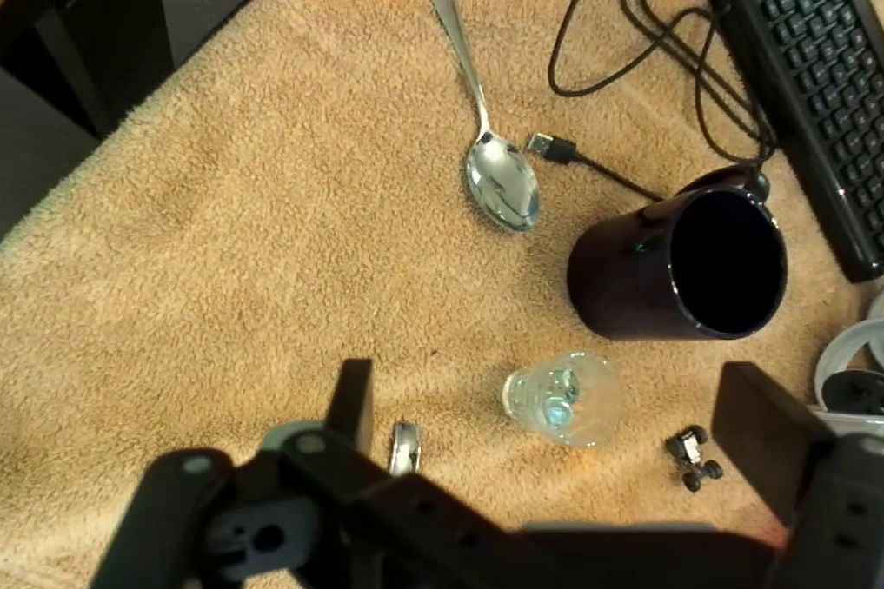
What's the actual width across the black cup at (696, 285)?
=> Roughly 7.5 cm.
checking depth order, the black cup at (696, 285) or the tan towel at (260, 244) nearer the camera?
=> The tan towel.
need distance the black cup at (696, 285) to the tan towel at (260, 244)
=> Roughly 26.9 cm.
